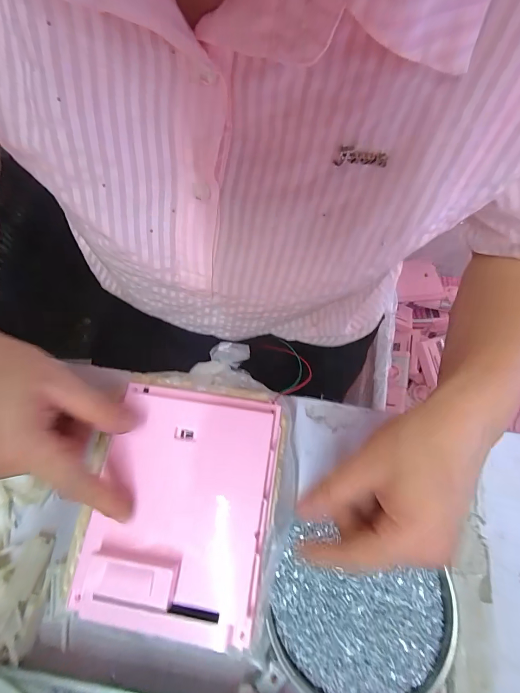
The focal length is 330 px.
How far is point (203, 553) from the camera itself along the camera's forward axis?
22.5 centimetres

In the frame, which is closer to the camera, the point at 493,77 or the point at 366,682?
the point at 493,77

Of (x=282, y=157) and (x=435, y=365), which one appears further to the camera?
(x=435, y=365)

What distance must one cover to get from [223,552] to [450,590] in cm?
17.1

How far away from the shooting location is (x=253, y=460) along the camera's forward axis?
0.817 feet

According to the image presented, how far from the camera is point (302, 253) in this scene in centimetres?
21.6

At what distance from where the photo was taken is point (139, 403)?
267 millimetres

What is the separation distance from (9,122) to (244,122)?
0.394 ft

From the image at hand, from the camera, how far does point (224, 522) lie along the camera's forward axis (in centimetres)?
23.2

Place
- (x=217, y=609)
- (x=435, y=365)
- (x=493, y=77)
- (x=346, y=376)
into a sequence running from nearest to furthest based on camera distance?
(x=493, y=77), (x=217, y=609), (x=346, y=376), (x=435, y=365)

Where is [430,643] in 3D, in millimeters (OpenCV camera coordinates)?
(122, 212, 236)

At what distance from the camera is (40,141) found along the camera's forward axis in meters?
0.171

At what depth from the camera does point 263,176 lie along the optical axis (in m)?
0.192

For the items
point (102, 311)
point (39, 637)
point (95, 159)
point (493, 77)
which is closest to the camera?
point (493, 77)

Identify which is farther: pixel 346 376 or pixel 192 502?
pixel 346 376

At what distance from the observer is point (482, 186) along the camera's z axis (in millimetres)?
176

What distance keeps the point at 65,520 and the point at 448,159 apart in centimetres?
38.0

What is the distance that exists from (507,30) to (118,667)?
1.437 ft

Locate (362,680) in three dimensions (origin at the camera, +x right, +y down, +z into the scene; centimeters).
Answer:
(7.2, 23.3, 23.0)

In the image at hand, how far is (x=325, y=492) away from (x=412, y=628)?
0.136 metres

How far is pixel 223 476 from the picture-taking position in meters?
0.244

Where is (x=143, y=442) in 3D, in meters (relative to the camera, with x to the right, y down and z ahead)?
(-0.088, 0.072, 0.249)

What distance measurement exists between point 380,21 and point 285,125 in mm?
64
